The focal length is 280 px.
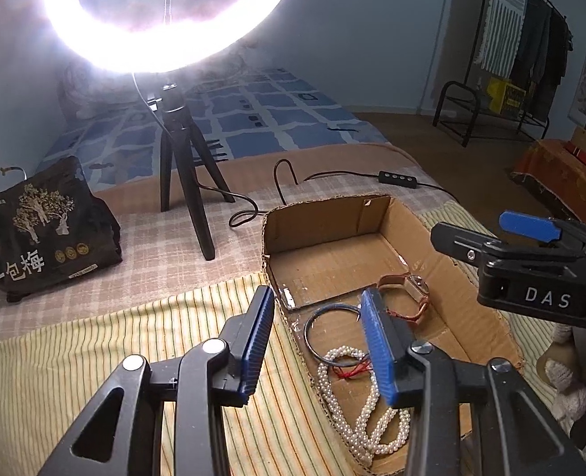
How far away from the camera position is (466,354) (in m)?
0.22

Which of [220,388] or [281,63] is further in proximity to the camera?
[281,63]

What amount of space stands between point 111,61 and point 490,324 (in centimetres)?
43.4

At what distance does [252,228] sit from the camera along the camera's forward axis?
36.3cm

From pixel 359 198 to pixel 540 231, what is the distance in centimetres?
20.5

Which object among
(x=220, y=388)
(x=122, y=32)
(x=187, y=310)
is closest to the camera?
(x=220, y=388)

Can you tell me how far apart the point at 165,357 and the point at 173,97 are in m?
0.26

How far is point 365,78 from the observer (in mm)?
1553

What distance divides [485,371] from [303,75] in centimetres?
170.3

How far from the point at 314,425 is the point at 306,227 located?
0.687 feet

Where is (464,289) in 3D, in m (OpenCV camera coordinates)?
(0.170, 0.054, 0.234)

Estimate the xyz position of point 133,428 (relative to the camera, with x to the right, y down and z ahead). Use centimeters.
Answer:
(-3.9, 4.5, 4.5)

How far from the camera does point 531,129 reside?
6.597 feet

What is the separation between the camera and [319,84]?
4.951ft

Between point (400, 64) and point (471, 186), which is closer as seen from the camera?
point (471, 186)

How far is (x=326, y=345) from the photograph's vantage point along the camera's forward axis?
9.56 inches

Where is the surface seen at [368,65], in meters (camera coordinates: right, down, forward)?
(0.473, -1.123, 1.490)

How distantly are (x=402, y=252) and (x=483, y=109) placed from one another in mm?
1866

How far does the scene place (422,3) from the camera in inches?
46.53

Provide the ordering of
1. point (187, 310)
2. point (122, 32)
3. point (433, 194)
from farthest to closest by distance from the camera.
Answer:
point (433, 194) > point (187, 310) > point (122, 32)

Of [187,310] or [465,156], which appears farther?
[465,156]

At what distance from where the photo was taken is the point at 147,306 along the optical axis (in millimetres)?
257

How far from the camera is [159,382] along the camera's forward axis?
66mm
